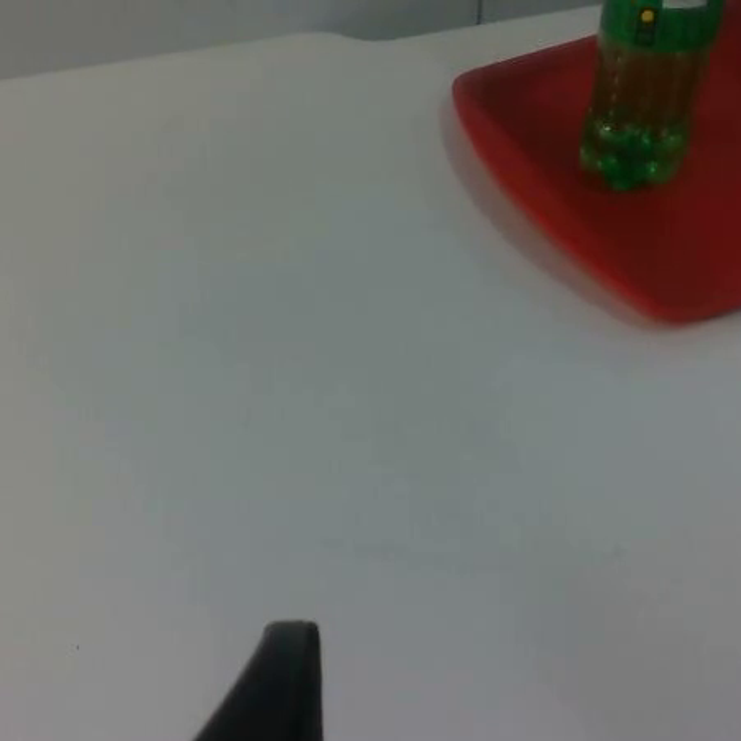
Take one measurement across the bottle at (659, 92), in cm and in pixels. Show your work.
Physical size: about 5.4 cm
Endpoints: (596, 83), (693, 98)
Size in pixels = sqrt((693 - 596)^2 + (98 - 83)^2) = 98 px
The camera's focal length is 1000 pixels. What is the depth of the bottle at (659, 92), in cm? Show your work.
Distance = focal length * physical size / size in pixels = 1000 * 5.4 / 98 = 55.1 cm
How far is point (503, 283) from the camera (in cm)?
57.1
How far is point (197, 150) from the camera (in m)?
0.66
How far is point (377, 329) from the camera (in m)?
0.55
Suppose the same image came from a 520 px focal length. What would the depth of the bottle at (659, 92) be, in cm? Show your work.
Distance = focal length * physical size / size in pixels = 520 * 5.4 / 98 = 28.7 cm
